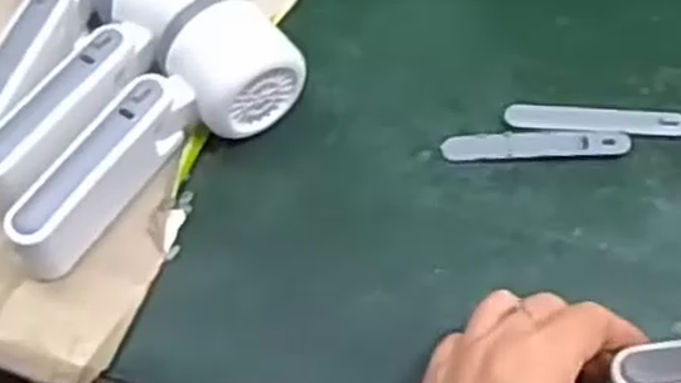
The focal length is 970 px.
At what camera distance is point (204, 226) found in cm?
48.3

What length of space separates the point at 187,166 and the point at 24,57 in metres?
0.095

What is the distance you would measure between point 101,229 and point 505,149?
20.4 centimetres

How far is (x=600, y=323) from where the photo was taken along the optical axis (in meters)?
0.379

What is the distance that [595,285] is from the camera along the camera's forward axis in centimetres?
45.7

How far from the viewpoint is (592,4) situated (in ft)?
1.825

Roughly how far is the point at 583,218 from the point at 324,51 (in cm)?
17.2

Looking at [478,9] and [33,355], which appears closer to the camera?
[33,355]

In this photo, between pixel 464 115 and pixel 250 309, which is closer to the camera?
pixel 250 309

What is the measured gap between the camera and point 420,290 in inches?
18.20

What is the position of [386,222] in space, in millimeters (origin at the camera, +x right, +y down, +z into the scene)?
(23, 15, 485)

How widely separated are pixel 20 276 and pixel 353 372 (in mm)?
165

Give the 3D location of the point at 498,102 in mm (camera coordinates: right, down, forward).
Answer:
(86, -48, 524)

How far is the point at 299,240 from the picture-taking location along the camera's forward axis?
480mm

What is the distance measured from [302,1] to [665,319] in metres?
0.271

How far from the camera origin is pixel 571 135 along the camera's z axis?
1.639ft

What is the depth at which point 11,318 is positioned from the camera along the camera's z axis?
0.455 meters

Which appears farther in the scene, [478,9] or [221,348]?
[478,9]

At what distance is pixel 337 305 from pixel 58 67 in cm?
18.1

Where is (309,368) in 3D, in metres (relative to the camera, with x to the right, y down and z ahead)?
(-0.014, 0.081, 0.444)

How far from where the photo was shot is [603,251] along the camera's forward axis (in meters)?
0.468

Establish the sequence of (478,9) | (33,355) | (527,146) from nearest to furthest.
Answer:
1. (33,355)
2. (527,146)
3. (478,9)

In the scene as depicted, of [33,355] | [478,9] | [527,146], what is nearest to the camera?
[33,355]
